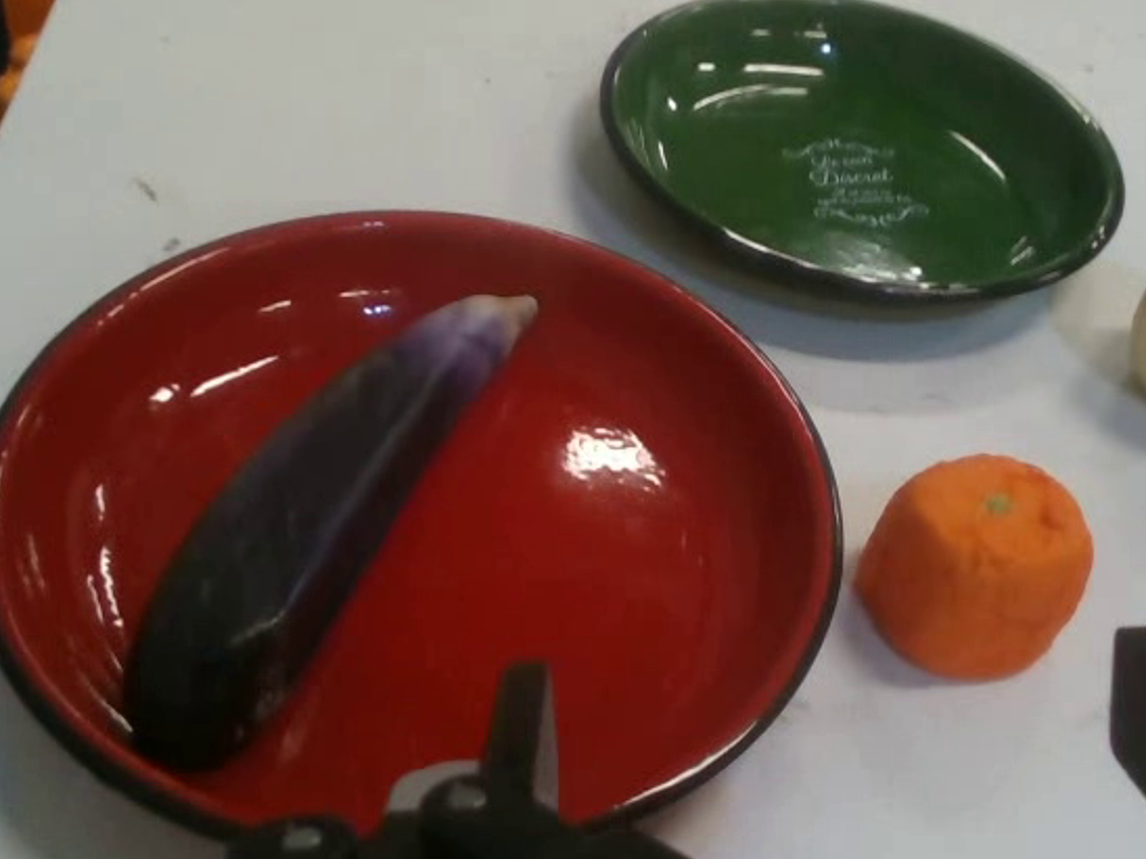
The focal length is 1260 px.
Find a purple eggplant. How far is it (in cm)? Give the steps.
Position in the image: (298, 523)
Edges: (244, 465), (377, 551)
Apparent size = √((377 - 244)² + (551 - 465)²) = 158 px
True size ≈ 4.5 cm
Depth = focal length × true size / apparent size = 1260 × 4.5 / 158 = 35.9 cm
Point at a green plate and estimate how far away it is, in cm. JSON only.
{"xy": [864, 145], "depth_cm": 58.2}
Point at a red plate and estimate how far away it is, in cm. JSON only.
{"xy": [676, 531], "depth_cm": 40.8}
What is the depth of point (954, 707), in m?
0.380
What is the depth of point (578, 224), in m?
0.517
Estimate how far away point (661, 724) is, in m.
0.355
